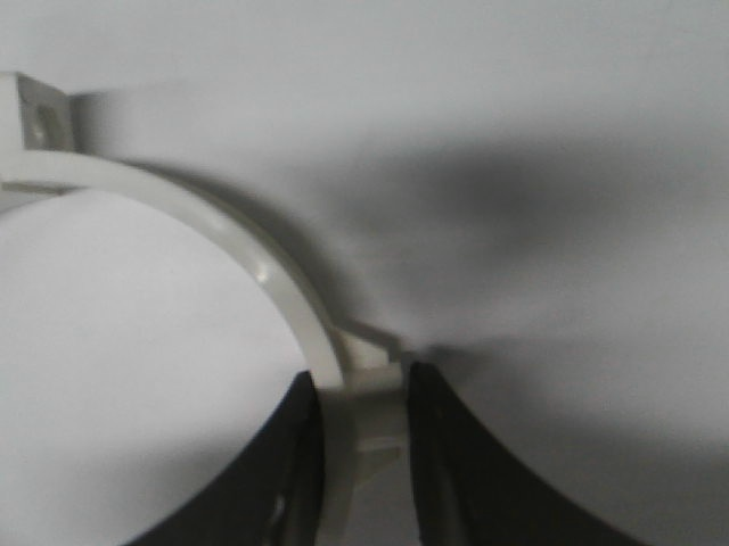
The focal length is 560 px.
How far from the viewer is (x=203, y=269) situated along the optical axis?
0.132 meters

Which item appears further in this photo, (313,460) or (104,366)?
(104,366)

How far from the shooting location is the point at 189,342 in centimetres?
13.3

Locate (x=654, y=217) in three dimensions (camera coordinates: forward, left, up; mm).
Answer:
(130, -68, 10)

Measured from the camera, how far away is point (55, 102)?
0.384ft

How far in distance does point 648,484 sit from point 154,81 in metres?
0.148

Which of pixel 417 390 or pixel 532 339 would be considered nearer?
pixel 417 390

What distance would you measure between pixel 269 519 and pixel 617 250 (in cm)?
10.0

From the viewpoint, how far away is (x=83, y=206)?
0.132 metres

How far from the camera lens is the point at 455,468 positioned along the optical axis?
77 mm

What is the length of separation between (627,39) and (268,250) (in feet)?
0.309

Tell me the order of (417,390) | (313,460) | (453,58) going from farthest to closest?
(453,58) → (417,390) → (313,460)

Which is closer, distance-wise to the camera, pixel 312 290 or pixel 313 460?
pixel 313 460

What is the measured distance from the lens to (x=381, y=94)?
130 millimetres

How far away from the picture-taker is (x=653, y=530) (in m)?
0.133

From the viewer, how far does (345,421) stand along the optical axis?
109 millimetres

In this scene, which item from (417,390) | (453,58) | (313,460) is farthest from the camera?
(453,58)

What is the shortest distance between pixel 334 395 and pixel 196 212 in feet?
0.142

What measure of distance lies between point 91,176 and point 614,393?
4.82 inches

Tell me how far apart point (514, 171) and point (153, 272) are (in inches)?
3.45

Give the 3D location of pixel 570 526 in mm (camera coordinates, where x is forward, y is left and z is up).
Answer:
(62, -23, -29)

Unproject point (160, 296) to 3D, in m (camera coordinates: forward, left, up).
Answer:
(0.133, 0.047, -0.009)

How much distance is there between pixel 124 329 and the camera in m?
0.134
